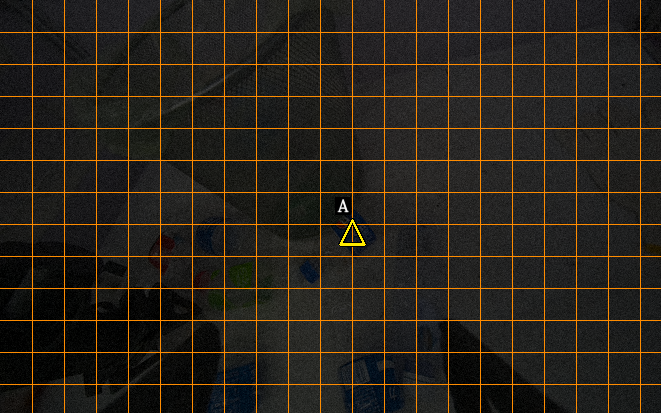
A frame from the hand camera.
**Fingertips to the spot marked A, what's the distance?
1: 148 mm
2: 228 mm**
2

